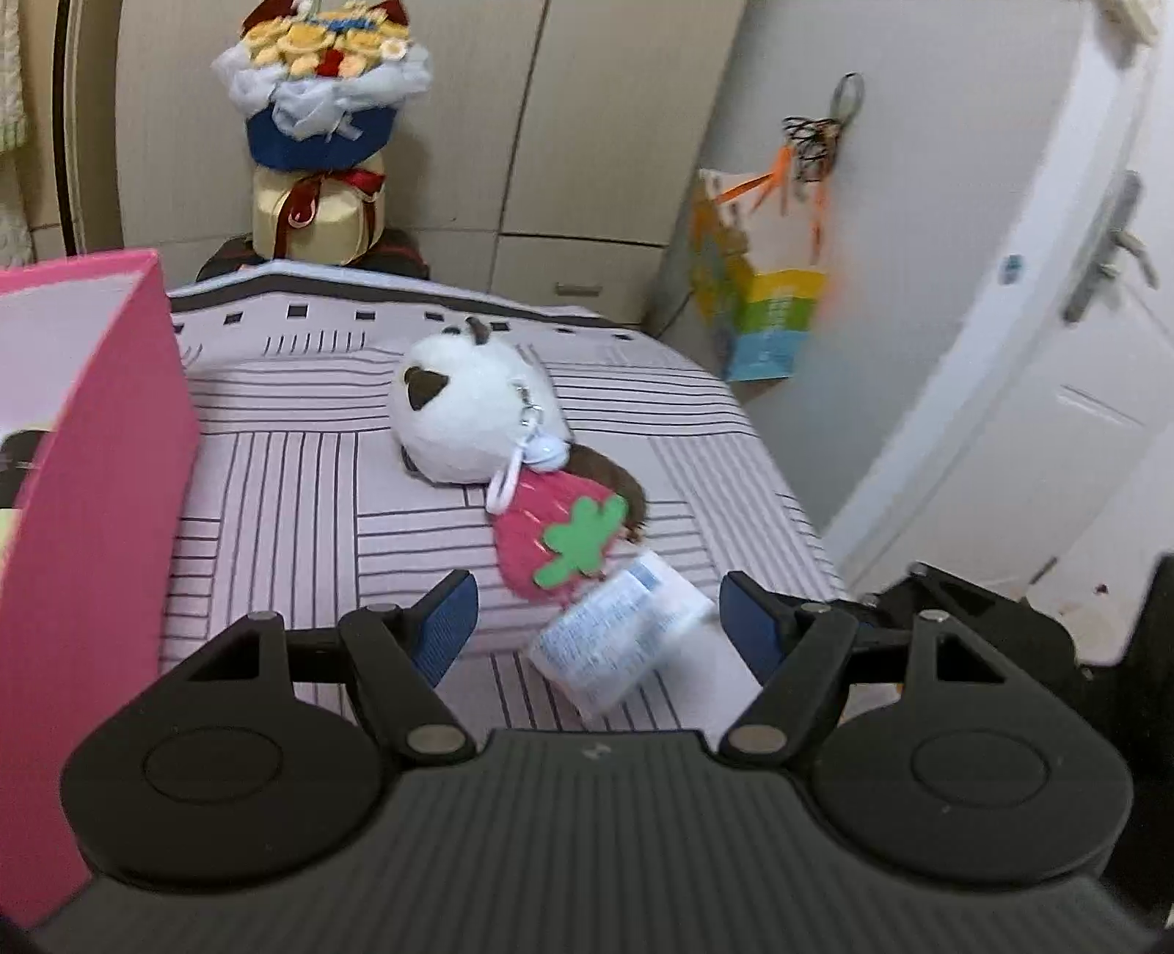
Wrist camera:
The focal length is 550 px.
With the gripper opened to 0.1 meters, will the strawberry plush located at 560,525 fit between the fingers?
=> Yes.
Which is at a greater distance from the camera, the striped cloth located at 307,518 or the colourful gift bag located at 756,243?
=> The colourful gift bag.
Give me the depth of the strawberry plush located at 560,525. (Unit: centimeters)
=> 23.3 centimeters.
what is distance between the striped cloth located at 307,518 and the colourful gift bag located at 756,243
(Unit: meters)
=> 0.549 meters.
